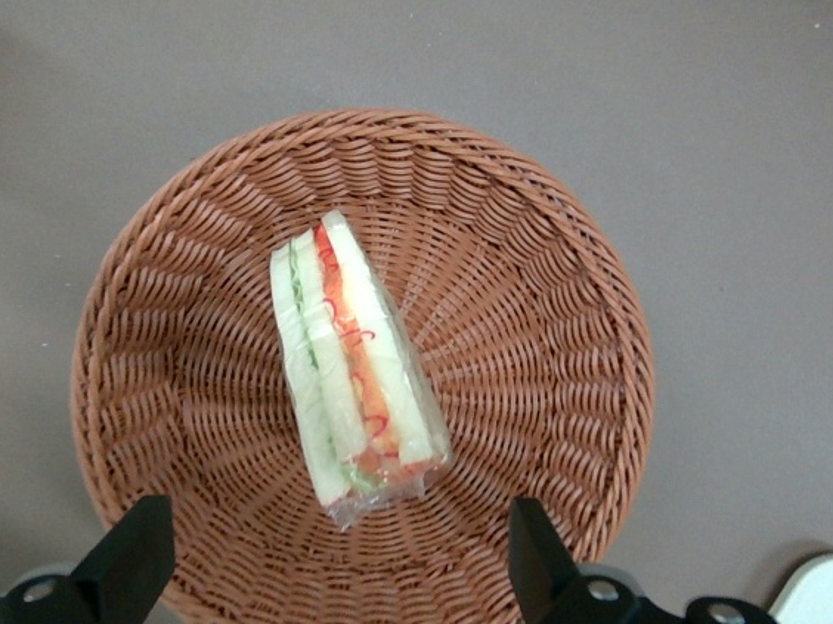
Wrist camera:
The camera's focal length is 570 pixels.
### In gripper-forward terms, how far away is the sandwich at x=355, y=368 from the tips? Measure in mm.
roughly 77 mm

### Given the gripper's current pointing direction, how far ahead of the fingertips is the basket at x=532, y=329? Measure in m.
roughly 0.169 m

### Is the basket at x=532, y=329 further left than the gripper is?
no

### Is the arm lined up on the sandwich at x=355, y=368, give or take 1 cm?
no

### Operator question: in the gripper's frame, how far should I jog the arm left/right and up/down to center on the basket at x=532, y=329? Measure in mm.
right 96 mm; up 21 mm

